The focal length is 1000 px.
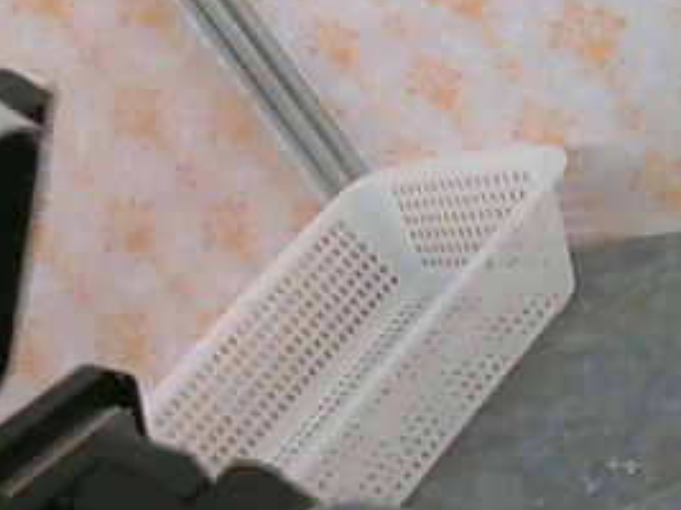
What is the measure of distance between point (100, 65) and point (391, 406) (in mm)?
379

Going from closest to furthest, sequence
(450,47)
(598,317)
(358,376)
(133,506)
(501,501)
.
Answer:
(133,506) → (501,501) → (598,317) → (450,47) → (358,376)

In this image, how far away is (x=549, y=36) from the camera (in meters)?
0.72

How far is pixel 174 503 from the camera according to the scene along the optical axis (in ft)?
0.45

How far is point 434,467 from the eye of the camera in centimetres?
68.9

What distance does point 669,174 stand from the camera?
2.434 feet

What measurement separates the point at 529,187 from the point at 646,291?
0.11 metres

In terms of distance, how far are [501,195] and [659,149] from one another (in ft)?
0.37

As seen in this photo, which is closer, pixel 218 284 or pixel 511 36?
pixel 511 36

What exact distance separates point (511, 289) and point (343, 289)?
0.711 ft

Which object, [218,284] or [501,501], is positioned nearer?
[501,501]

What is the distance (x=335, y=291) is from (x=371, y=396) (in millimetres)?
272

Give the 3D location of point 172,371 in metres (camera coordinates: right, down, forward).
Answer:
(-0.142, 0.098, 0.827)

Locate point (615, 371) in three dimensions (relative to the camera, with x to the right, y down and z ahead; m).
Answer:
(0.176, 0.077, 0.667)

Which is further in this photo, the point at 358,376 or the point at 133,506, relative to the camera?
the point at 358,376

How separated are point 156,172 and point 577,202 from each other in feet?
1.11

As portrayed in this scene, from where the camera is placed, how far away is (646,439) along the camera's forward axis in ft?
1.97

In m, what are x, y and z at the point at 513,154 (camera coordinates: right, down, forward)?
(0.123, -0.071, 0.758)

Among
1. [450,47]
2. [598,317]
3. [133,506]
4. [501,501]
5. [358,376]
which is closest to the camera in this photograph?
[133,506]

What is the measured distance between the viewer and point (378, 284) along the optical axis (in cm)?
90.2

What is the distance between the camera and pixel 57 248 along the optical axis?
77.3 centimetres

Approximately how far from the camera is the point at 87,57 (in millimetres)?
805

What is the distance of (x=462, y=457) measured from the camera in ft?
2.24
